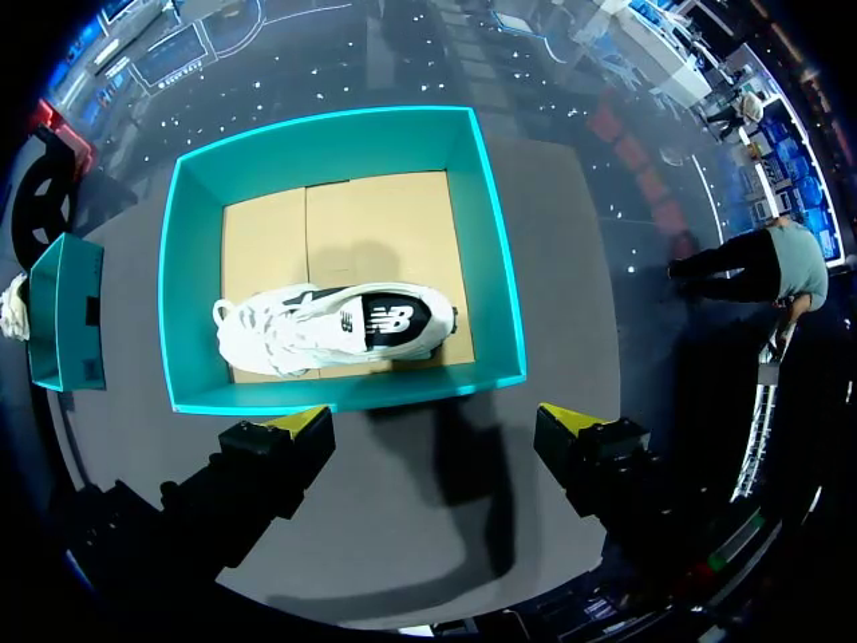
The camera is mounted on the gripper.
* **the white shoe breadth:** 0.078 meters.
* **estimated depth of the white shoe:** 0.262 meters.
